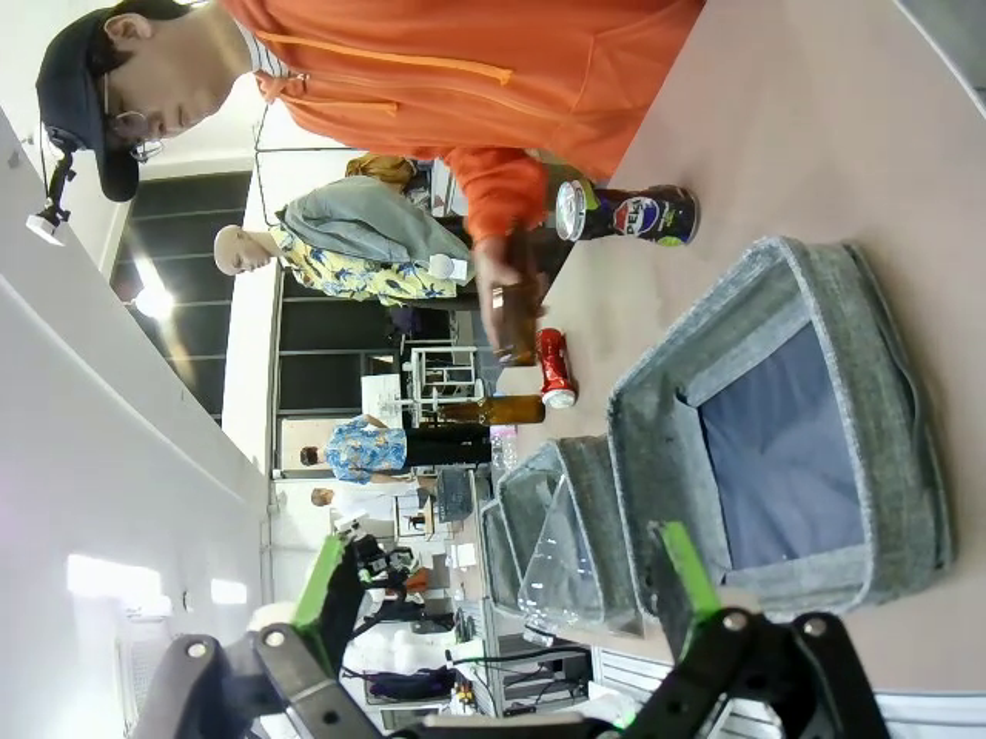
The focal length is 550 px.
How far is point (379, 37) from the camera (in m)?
0.463
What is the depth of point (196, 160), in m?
4.595
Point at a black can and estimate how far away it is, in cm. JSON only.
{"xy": [658, 214], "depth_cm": 49.3}
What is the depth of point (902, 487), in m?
0.231
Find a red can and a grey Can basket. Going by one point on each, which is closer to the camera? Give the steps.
Red can: at (560, 393), depth ≈ 83.3 cm
Grey Can basket: at (871, 391), depth ≈ 24.6 cm
Depths: 24.6 < 83.3
Closer to the camera: grey Can basket
